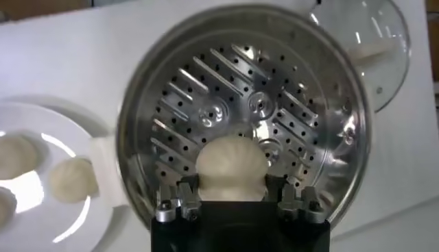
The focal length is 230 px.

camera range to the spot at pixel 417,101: 20.7 in
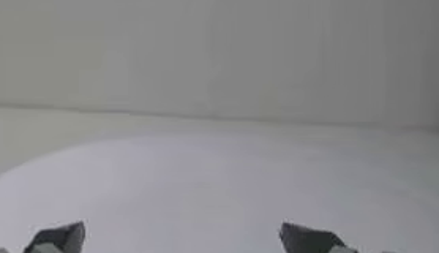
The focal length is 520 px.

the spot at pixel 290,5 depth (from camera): 23.5 in
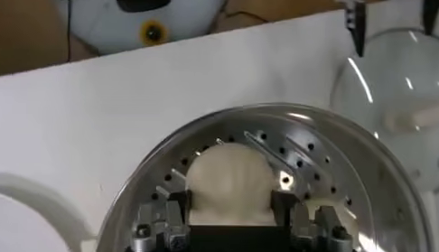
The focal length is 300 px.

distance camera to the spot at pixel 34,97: 15.5 in
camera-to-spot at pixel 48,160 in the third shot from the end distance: 14.8 in
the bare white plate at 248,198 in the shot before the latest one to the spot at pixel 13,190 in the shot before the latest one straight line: 6.9 in
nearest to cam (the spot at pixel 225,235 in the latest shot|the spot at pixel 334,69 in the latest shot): The spot at pixel 225,235 in the latest shot
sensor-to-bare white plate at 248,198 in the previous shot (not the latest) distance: 16.1 in
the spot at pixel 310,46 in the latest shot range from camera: 17.9 in
